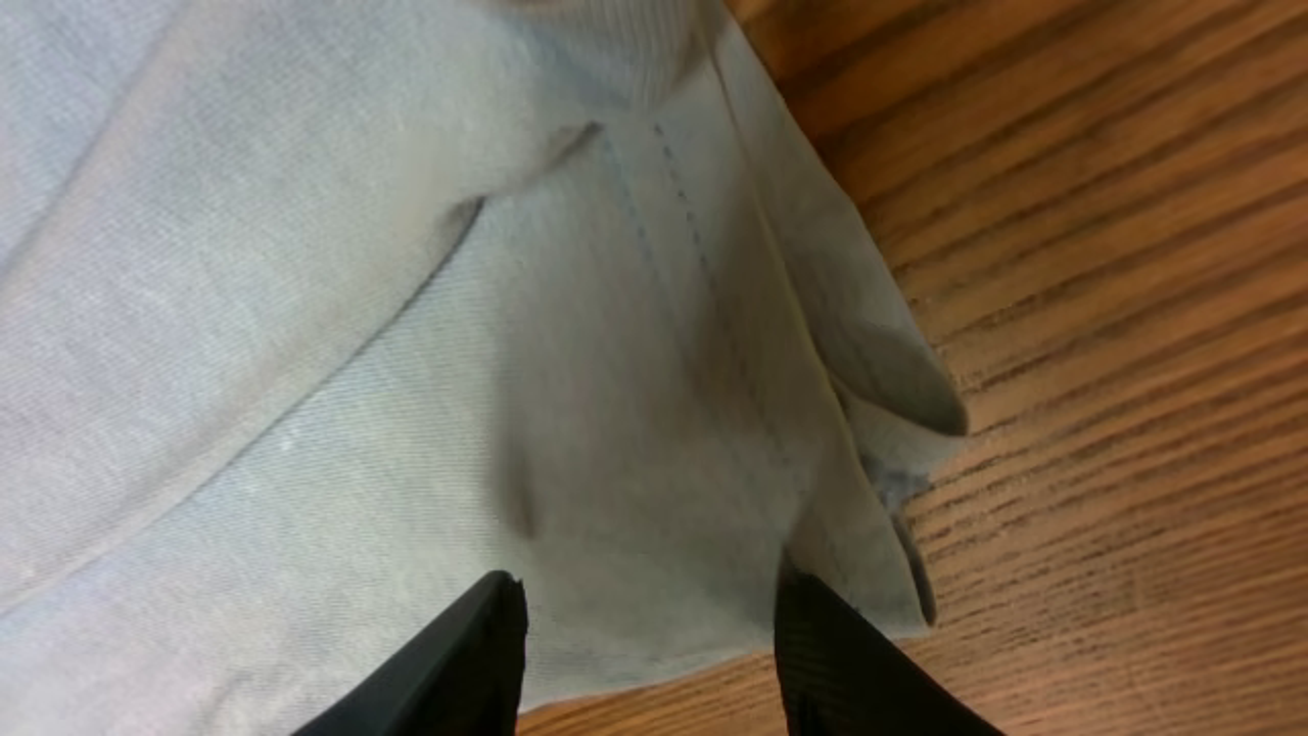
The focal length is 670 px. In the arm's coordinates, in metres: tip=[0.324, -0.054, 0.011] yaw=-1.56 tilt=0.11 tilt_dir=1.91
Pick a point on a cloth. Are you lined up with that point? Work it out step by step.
Cloth: at (342, 411)
Spot straight below the gripper: (657, 534)
Offset right in the image ≈ -0.052 m
Offset up in the image ≈ 0.018 m
Image right, in the arm's axes = (cos(yaw), sin(yaw)) = (cos(-1.56), sin(-1.56)) = (0.011, -1.000)
Image up, in the arm's axes = (-sin(yaw), cos(yaw)) = (1.000, 0.011)
Move = offset right × image right + offset up × image up = -0.052 × (0.011, -1.000) + 0.018 × (1.000, 0.011) = (0.017, 0.052) m
Target = tip + move = (0.324, -0.054) + (0.017, 0.052) = (0.341, -0.002) m
Length of the move = √(0.017² + 0.052²) = 0.055 m
Lined up (within 0.02 m)? 0.055 ≥ 0.02, so no
